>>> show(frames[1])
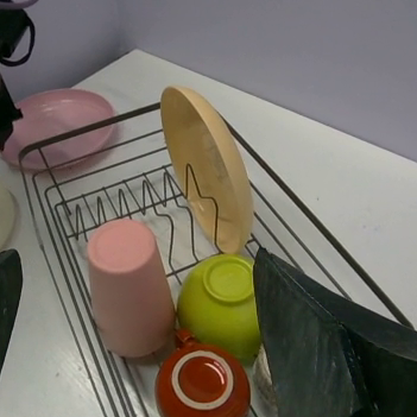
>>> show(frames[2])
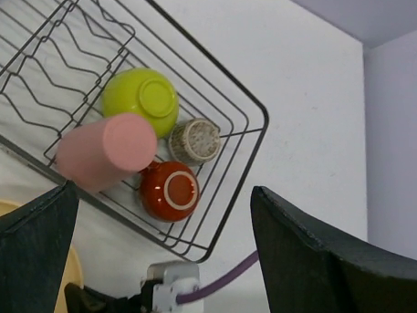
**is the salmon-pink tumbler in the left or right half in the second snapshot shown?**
left

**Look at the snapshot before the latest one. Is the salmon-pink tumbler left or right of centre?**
left

